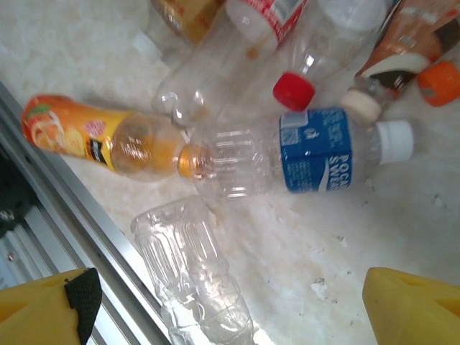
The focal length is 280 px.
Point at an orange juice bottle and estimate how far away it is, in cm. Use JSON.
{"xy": [136, 144], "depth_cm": 24.9}
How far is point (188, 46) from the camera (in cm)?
30.3
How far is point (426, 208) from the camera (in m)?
0.220
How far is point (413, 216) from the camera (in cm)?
22.1
